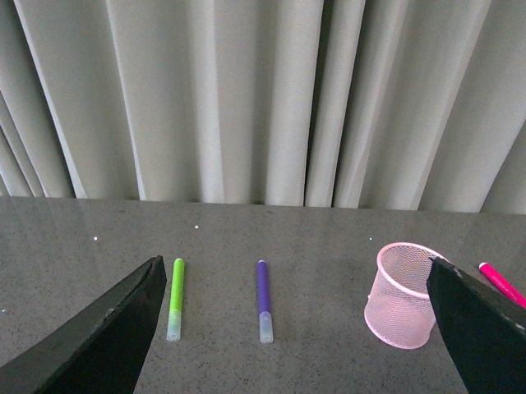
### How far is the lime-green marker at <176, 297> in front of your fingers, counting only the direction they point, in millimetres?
232 mm along the approach axis.

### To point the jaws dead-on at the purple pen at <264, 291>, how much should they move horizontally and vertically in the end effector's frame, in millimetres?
In gripper coordinates, pointing the fingers straight at the purple pen at <264, 291> calls for a shift of 7 mm left and 262 mm down.

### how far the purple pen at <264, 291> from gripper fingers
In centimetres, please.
Estimated at 36.3 cm.

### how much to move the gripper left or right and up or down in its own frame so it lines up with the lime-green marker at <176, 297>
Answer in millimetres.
It's 122 mm left and 255 mm down in the gripper's frame.

